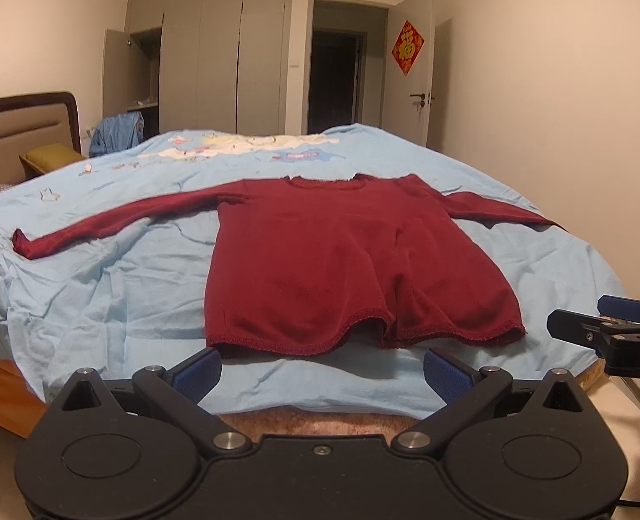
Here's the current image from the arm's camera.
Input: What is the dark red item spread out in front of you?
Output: It is a long-sleeved top.
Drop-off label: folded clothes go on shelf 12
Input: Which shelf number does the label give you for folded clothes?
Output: The label says shelf 12.
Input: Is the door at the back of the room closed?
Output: No, the door is open.
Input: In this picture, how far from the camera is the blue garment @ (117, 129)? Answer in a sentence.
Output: The camera is 216.5 cm from the blue garment @ (117, 129).
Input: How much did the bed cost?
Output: Can't tell from the photo.
